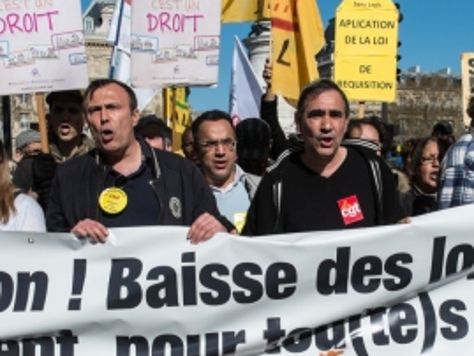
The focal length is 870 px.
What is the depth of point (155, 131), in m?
6.289
